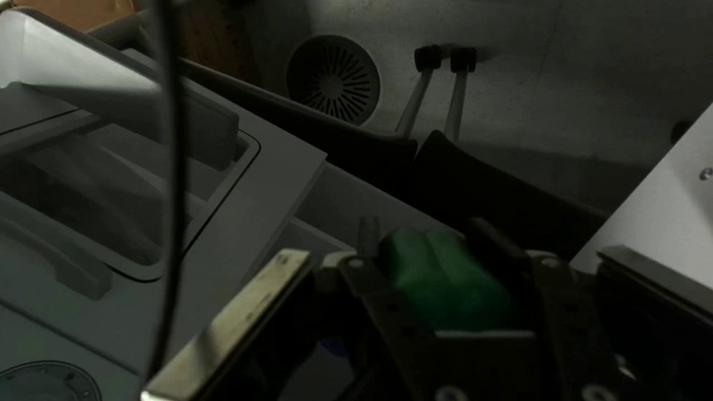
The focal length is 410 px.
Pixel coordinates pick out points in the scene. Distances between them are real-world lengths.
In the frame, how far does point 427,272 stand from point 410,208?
33.9cm

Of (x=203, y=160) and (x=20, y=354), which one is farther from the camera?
(x=203, y=160)

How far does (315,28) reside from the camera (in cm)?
95.1

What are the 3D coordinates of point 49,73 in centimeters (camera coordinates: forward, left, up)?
(32.4, 24.3, 10.1)

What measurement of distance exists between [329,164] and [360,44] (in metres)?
0.570

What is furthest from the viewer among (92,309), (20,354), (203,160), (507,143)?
(507,143)

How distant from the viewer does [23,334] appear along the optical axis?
0.209m

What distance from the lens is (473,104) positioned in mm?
948

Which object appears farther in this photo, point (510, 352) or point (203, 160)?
point (203, 160)

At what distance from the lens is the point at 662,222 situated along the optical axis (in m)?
0.247

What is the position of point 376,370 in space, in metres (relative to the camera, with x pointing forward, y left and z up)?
(0.084, -0.004, -0.035)

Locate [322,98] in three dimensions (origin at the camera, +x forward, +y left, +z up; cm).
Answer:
(103.8, 8.5, 26.1)

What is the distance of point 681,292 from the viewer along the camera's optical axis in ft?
0.350

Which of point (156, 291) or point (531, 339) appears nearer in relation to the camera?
point (531, 339)

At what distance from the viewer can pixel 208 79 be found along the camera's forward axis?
508 millimetres

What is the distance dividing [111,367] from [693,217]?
327mm

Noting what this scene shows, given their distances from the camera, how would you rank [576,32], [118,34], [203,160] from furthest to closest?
[576,32], [118,34], [203,160]

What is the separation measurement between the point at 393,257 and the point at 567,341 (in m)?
0.070

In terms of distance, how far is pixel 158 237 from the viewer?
31.4 centimetres

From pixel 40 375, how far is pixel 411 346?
209 millimetres

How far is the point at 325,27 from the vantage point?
3.096 feet

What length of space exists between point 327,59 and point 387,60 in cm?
14.9

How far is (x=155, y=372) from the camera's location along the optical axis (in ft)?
0.741
